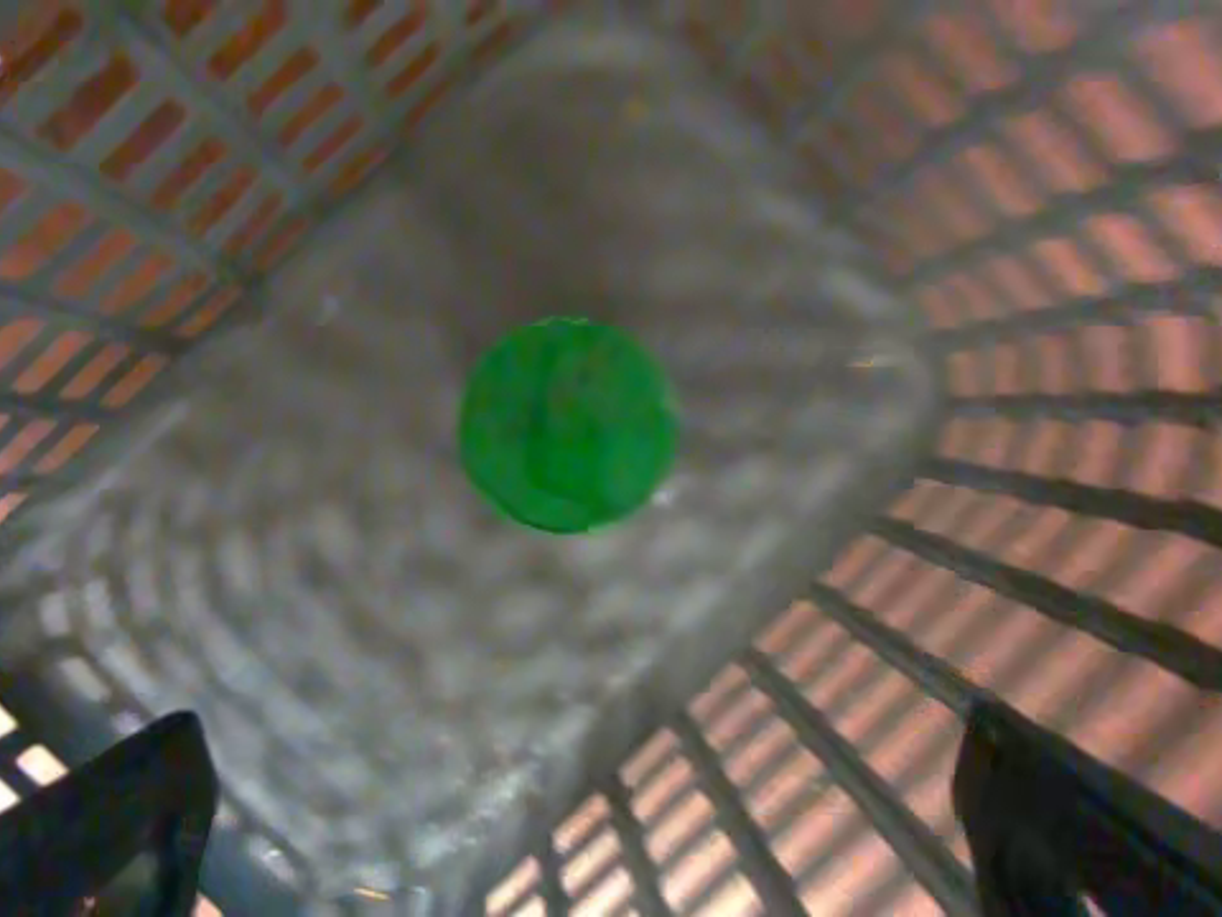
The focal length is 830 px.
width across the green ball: 7 cm
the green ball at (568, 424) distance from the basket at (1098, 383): 16 cm
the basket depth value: 25 cm
